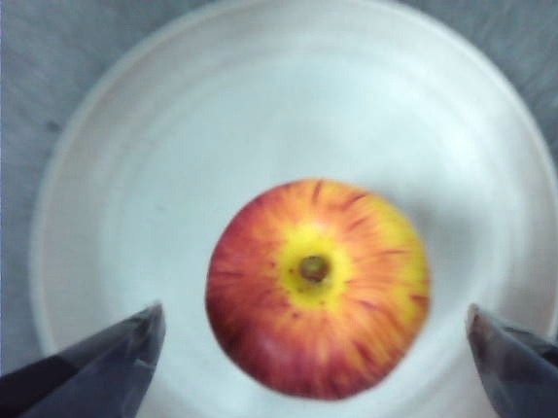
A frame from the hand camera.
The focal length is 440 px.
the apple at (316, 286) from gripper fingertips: 1.8 centimeters
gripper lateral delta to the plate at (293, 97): Left by 1.2 centimeters
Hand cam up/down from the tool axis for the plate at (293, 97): Up
